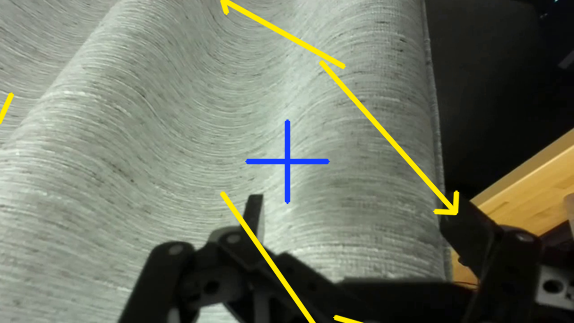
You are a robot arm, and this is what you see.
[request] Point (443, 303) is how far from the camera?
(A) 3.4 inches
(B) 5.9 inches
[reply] A
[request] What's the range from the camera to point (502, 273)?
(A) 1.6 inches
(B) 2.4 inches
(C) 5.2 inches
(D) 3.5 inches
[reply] D
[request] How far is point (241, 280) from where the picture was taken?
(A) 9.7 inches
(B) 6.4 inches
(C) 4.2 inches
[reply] C
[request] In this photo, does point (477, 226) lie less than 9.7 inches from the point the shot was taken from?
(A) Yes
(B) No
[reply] A
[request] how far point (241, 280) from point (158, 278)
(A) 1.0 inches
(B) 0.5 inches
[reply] A
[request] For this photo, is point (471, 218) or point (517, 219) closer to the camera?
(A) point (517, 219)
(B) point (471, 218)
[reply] B
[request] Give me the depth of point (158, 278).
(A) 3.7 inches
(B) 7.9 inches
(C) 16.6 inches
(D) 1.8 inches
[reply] A
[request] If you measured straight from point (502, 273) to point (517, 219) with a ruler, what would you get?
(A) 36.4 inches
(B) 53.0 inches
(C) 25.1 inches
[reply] B
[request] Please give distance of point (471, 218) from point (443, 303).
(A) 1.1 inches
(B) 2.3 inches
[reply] B
